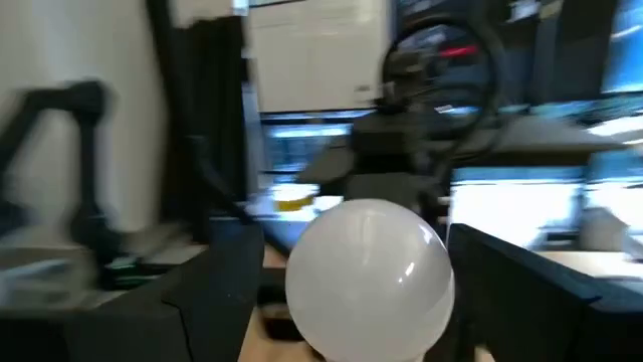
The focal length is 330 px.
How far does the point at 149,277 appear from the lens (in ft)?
2.158

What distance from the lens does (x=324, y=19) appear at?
254.0 cm

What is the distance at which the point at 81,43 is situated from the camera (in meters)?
2.089

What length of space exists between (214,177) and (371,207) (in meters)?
0.483

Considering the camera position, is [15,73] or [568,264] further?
[15,73]

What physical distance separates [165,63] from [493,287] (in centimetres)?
52.9

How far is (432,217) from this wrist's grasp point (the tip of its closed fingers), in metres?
0.114

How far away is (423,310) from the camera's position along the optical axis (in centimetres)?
9.6

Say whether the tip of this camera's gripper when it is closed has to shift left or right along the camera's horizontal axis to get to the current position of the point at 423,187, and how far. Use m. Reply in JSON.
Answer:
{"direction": "right", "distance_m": 0.048}

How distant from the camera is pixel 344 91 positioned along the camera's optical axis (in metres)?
2.627

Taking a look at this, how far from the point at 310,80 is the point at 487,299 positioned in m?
2.760

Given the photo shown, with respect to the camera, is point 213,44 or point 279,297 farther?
point 213,44

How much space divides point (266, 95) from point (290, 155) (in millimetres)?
582

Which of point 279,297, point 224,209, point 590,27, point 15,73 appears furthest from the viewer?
point 590,27

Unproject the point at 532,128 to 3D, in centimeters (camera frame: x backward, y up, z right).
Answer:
(-91.9, 15.2, 58.4)

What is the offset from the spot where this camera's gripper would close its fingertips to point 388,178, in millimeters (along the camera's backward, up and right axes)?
(-99, 21, 28)

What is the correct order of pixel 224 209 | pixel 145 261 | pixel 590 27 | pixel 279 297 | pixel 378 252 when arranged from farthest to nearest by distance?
pixel 590 27
pixel 145 261
pixel 224 209
pixel 279 297
pixel 378 252

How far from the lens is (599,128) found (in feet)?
5.913

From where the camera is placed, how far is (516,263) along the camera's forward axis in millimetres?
73

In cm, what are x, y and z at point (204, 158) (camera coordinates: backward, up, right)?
(-54.5, 3.9, -20.7)

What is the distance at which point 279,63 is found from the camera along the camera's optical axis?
9.012 ft

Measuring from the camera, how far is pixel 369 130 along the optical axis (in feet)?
0.830

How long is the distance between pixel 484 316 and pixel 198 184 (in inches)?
20.36

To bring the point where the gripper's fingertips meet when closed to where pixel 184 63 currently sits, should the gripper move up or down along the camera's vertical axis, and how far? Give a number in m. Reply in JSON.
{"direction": "up", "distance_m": 0.202}

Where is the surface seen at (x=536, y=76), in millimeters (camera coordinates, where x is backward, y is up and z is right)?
(-1123, 365, 725)

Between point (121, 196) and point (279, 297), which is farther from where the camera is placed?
point (121, 196)

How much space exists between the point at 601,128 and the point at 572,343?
2298mm
